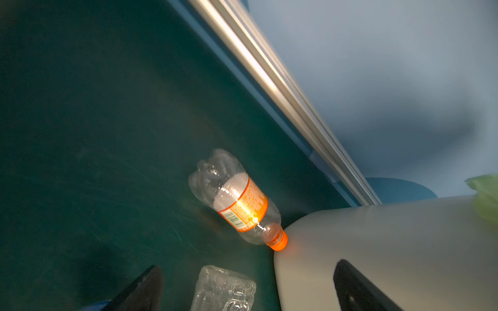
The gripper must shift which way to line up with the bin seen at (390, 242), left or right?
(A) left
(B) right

B

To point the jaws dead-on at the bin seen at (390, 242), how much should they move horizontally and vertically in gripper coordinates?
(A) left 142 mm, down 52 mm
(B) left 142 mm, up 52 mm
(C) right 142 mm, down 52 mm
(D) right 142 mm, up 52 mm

C

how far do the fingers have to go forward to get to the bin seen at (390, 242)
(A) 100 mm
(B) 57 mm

B

